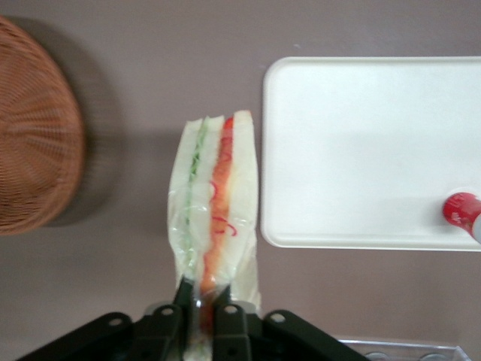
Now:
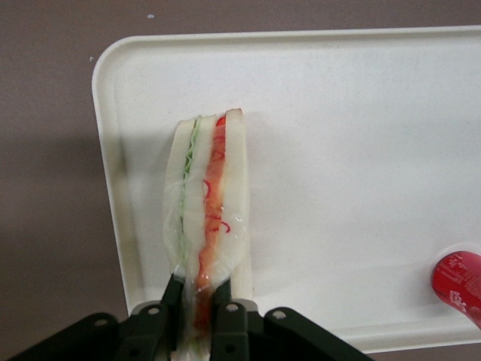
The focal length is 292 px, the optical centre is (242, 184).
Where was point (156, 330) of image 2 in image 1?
on the gripper
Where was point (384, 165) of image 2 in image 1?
[419, 135]
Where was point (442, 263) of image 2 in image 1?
[450, 198]
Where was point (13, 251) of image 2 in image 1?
hidden
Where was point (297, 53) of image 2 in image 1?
[375, 69]
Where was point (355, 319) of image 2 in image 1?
[392, 229]
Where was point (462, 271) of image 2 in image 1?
[461, 201]
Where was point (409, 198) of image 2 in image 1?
[433, 156]
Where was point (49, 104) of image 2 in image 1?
[238, 90]
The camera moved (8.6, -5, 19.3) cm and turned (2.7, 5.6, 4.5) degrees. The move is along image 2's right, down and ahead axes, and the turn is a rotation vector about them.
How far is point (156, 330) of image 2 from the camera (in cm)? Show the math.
Match in image 1: it moves with the camera, so can't triangulate
Depth ≈ 10.1 cm
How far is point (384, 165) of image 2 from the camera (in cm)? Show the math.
Match in image 1: (419, 135)
Lens distortion: small
Corrected for the turn = (419, 135) rotated by (-2.7, -5.6, -4.5) degrees = (377, 139)
Parallax in y = 139 - 165 = -26 px
Pixels from centre = 139 - 184 = -45 px
Depth = (focal length * move down - pixels from centre * move ahead) / parallax = (292 * (-5) - (-45) * 19.3) / (-26) = (-1460 - (-868.5)) / (-26) = -591.5 / (-26) = 22.8 cm
